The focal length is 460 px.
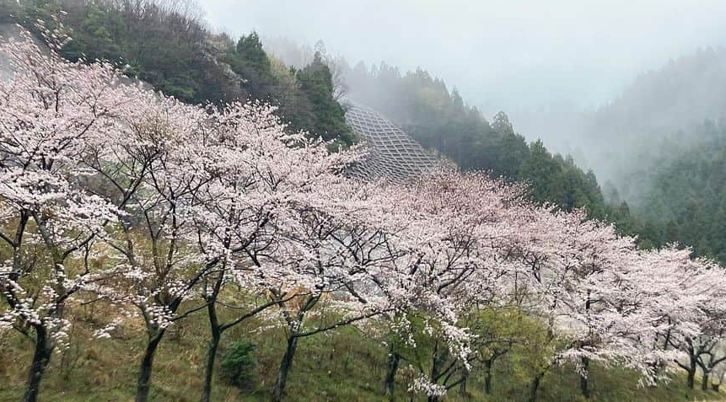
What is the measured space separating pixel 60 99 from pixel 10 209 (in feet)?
11.3

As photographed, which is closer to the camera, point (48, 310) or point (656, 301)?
point (48, 310)

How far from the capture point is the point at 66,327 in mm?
9659

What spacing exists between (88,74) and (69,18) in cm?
3431

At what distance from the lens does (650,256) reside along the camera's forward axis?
35.4 meters

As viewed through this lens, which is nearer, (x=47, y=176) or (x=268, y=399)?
(x=47, y=176)

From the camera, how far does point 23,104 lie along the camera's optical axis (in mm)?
11683

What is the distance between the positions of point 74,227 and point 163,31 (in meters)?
39.1

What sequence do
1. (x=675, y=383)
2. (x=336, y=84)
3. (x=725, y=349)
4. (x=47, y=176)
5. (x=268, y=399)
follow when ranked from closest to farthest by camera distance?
(x=47, y=176), (x=268, y=399), (x=675, y=383), (x=725, y=349), (x=336, y=84)

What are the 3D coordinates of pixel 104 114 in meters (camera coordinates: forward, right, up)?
(12.66, -7.13, 2.42)

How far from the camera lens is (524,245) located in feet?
78.3

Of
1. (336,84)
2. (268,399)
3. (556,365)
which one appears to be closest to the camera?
(268,399)

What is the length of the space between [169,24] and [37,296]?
4454 centimetres

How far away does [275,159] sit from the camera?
14.9m

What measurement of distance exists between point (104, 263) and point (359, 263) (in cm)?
916

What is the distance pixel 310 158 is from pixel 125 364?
8737 mm

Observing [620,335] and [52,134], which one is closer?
[52,134]

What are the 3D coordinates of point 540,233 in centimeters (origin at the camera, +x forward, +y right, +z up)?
(2562, 1004, -178)

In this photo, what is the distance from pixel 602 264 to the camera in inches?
1049

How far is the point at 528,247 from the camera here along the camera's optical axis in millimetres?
23640

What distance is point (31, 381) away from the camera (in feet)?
32.2

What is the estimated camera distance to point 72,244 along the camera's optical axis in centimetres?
1047

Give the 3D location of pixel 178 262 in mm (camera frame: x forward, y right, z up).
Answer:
(12421, -4950, -1637)
